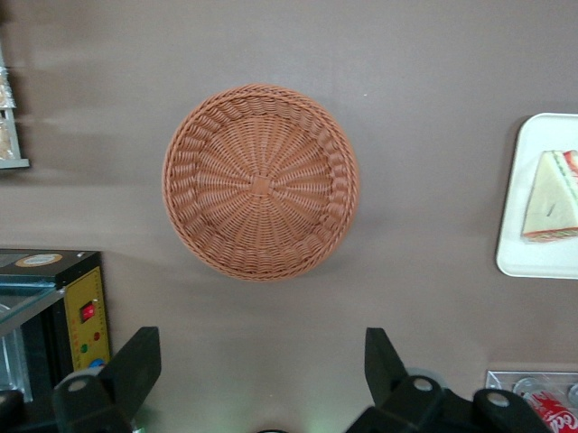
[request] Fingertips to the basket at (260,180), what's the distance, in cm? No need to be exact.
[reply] I'd put it at 42 cm.
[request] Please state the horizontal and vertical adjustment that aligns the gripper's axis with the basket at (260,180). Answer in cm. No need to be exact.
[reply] Shift 3 cm to the left and 5 cm up.
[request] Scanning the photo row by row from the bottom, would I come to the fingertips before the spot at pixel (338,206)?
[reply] Yes.
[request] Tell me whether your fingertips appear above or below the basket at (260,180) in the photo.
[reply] In the photo, the fingertips are below the basket at (260,180).
